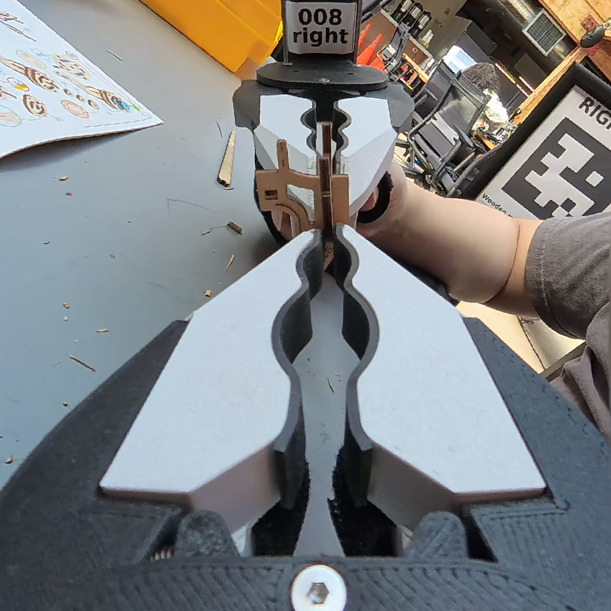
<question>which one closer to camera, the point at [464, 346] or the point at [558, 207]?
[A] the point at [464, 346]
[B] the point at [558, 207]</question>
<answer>A</answer>
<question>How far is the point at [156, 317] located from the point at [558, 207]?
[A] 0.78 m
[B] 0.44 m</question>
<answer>A</answer>
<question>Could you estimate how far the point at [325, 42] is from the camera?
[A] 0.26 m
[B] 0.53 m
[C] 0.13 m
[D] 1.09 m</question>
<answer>A</answer>
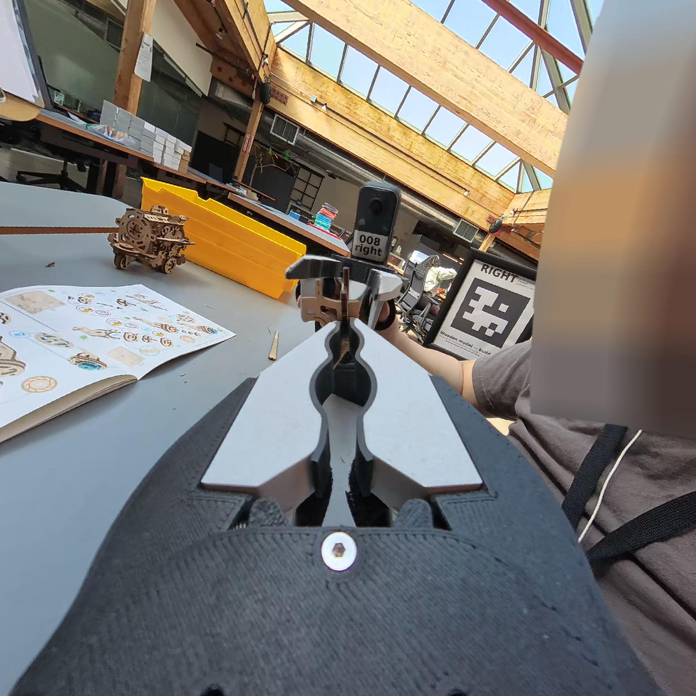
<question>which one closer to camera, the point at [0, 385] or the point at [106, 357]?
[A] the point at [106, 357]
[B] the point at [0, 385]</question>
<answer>B</answer>
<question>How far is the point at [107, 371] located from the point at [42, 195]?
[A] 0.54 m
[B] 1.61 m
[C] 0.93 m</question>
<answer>A</answer>
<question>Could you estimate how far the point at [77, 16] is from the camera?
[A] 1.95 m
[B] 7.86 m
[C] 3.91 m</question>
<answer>C</answer>
